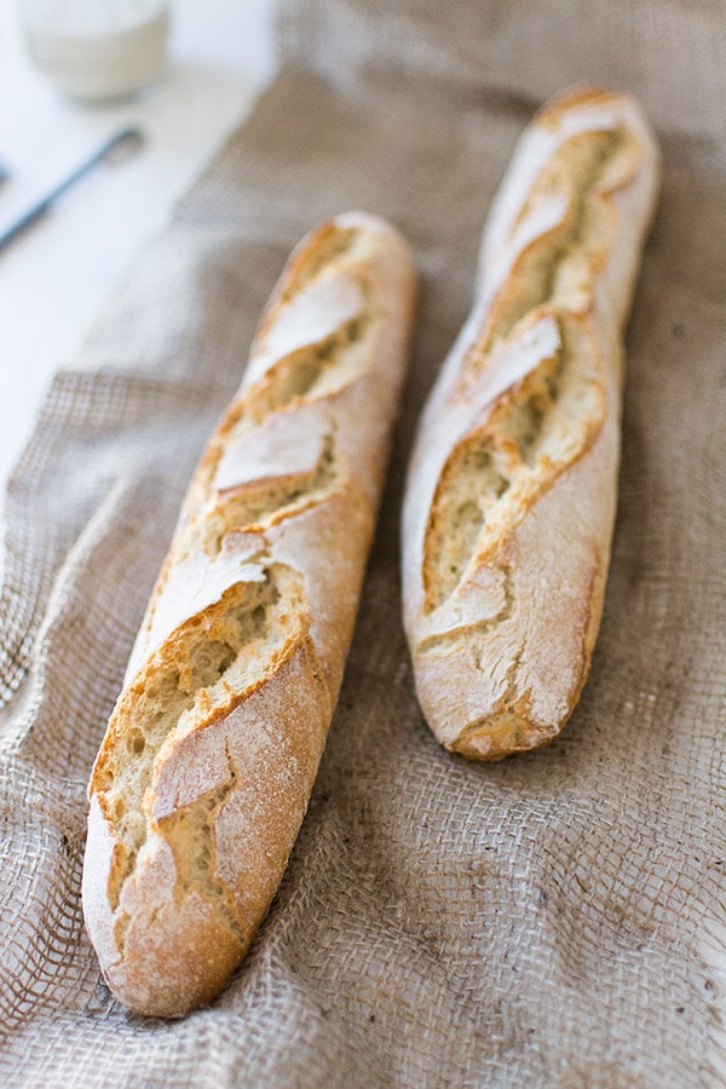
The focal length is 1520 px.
will need to grip the crusty baguette seen at x=246, y=631, how wide is it
Measure in cm.
=> around 6.8 cm
Let me know the depth of the crusty baguette seen at x=246, y=631. Measure in cm.
=> around 52.2 cm
